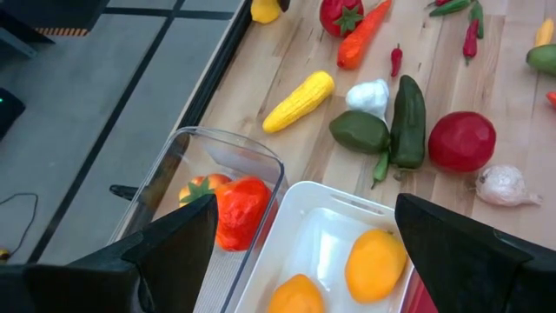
How far apart are the yellow squash seen at <299, 101> and the point at <336, 22> in real space, point to point (cm)? Round it. ~14 cm
How far apart are the point at <176, 243> and the point at <69, 250> in real space, point to point (cm)? Round it. ~180 cm
How far apart are the point at <197, 205> and the point at <52, 36> in real space, point to point (cm)? Round it. ~306 cm
